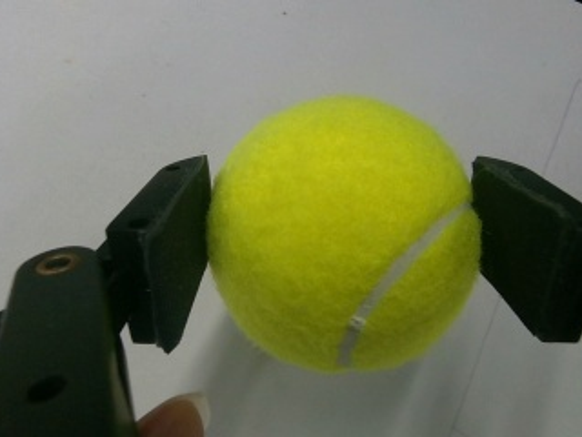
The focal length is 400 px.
est. distance the surface at (510, 22) to the surface at (393, 88) (m) = 0.091
lens-to-surface at (393, 88) distance (m) = 0.190
the surface at (361, 197) camera range (m) = 0.063
camera-to-surface at (421, 392) distance (m) = 0.138
depth at the surface at (111, 203) (m) = 0.158
direct distance the surface at (19, 170)–the surface at (111, 203) (m) = 0.040
distance camera to the surface at (299, 59) (m) = 0.193
farthest of the surface at (510, 22) and the surface at (19, 170) = surface at (510, 22)
